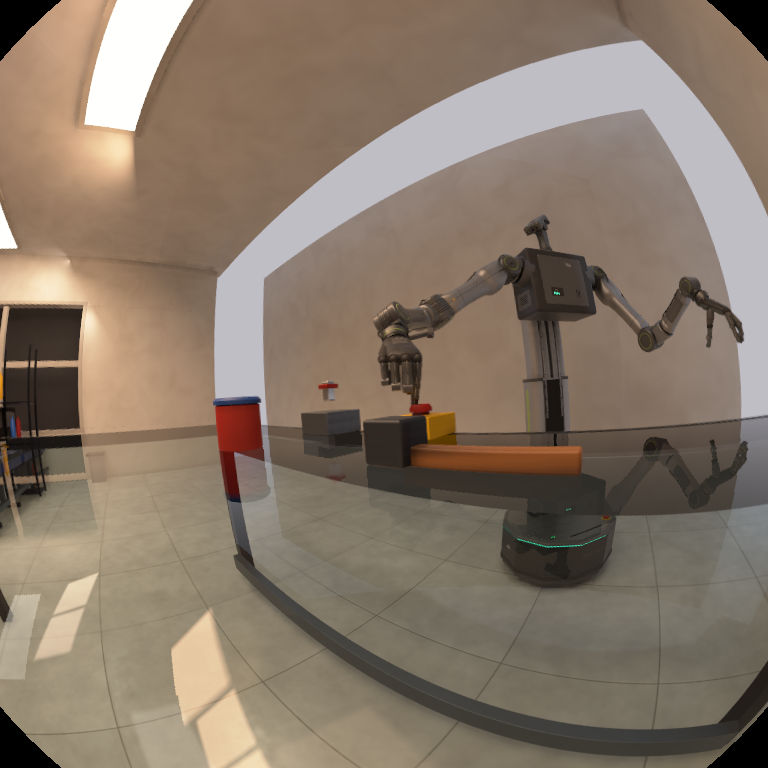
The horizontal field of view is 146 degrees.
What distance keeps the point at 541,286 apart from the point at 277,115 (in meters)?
2.367

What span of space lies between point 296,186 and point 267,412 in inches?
144.74

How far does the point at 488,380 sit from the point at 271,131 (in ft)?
9.400

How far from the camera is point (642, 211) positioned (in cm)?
144.5

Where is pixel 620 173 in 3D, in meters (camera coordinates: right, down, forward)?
(1.928, -1.716, 1.490)

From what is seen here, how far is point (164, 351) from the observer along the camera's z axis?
3659mm

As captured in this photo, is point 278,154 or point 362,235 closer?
point 278,154

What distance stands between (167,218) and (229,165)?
4.043 feet

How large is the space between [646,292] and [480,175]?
185.6 cm

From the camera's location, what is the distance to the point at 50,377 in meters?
2.480

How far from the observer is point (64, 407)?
8.697 feet

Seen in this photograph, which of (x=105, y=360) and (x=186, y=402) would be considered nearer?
(x=105, y=360)

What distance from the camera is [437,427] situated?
1.949 ft

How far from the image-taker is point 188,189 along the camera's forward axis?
2239 mm

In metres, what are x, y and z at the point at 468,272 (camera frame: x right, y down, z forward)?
(0.761, -1.004, 2.526)

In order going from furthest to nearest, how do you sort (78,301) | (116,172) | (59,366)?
(78,301), (59,366), (116,172)

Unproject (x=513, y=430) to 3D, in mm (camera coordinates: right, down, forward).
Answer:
(1059, 380, 2299)

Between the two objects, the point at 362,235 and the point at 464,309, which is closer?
the point at 464,309

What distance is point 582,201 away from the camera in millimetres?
1770

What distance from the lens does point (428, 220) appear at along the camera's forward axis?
277.5 centimetres

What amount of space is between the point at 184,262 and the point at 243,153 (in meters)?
2.561

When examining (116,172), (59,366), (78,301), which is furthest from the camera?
(78,301)

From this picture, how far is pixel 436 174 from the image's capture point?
267.0 cm
